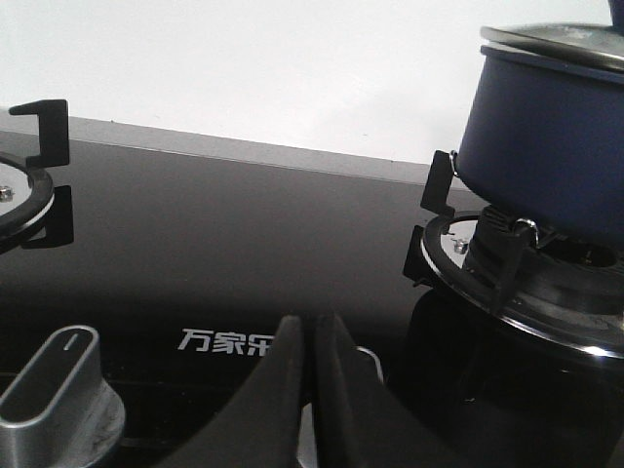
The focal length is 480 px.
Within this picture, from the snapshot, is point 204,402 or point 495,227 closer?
point 204,402

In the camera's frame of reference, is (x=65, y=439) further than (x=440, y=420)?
No

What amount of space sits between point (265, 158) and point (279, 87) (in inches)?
3.44

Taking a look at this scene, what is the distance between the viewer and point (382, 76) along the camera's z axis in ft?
1.759

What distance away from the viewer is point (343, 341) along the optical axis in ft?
0.321

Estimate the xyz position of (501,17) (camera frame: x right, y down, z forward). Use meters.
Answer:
(0.203, -0.212, 0.522)

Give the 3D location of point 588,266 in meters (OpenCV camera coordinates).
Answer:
(0.164, 0.031, 0.288)

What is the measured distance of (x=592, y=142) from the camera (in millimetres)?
237

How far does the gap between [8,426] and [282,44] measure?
1.500ft

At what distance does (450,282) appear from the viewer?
12.11 inches

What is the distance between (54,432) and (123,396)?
59 mm

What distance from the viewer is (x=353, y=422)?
71mm

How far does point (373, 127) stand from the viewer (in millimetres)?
559

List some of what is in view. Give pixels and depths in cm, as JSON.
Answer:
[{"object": "metal lid", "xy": [556, 41], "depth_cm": 23.9}]

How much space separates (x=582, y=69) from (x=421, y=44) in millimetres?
318

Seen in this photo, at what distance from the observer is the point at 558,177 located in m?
0.251

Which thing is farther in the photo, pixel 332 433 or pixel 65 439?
pixel 65 439

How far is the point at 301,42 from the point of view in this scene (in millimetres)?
516
